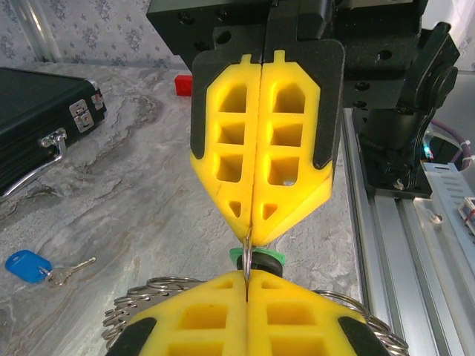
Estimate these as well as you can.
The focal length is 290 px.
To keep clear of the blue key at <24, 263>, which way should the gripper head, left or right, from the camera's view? right
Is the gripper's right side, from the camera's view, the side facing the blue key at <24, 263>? no
